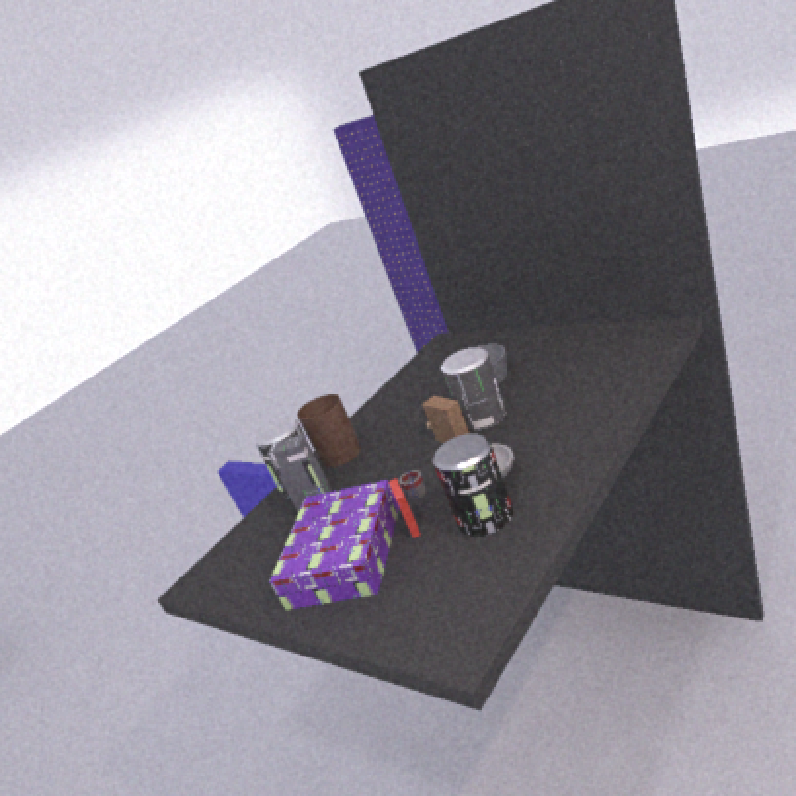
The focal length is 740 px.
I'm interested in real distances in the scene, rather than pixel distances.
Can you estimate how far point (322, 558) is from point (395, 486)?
Approx. 13.2 cm.
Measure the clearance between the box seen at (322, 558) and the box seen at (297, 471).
Approx. 3.2 cm.
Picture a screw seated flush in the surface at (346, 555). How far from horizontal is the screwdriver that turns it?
Approx. 90°.
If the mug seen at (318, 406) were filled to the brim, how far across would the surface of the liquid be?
Approx. 7.2 cm.
